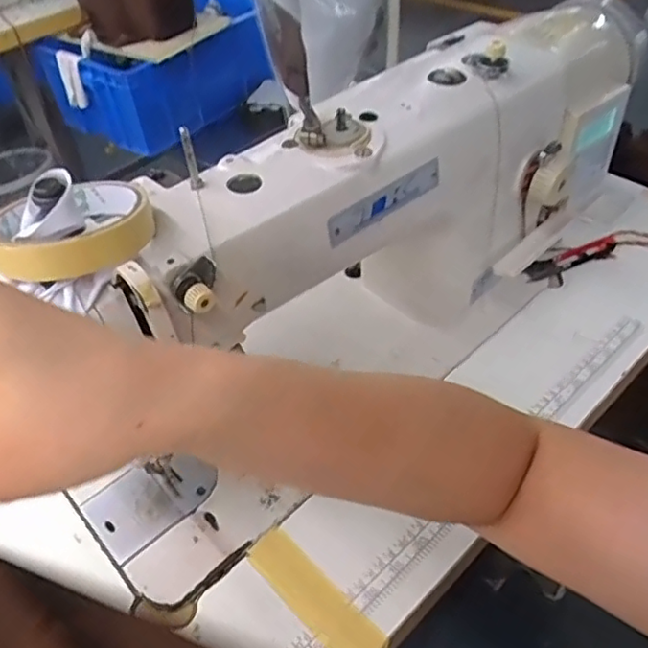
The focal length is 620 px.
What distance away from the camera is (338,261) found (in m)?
0.419

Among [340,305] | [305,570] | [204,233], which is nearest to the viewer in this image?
[204,233]

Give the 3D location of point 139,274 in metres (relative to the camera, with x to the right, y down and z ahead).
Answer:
(-0.087, -0.023, 0.290)

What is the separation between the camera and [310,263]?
1.323ft

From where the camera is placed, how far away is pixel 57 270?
0.303 meters

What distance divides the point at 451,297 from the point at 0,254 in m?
0.405

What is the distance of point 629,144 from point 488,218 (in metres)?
0.406

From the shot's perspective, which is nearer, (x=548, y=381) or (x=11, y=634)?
(x=11, y=634)

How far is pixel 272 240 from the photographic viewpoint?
37.3cm

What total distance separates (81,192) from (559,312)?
458 mm

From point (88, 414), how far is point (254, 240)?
0.214 m

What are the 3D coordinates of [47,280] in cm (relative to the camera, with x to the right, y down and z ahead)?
(-13.7, -2.2, 30.4)

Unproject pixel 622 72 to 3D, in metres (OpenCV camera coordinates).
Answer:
(0.258, -0.218, 0.534)

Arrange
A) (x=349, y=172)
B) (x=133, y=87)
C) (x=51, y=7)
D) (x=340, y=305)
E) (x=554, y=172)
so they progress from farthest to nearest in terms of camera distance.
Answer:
(x=51, y=7) → (x=133, y=87) → (x=340, y=305) → (x=554, y=172) → (x=349, y=172)

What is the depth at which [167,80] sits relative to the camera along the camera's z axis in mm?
1372

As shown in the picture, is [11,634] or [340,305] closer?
[11,634]

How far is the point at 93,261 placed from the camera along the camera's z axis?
0.310 metres

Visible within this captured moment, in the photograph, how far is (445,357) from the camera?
1.925 ft

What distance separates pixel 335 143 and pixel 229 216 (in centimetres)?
9.6

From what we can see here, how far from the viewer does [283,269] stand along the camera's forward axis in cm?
39.0

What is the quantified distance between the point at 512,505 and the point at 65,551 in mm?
310

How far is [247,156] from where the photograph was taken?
40.1 cm

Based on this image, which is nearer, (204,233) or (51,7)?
(204,233)
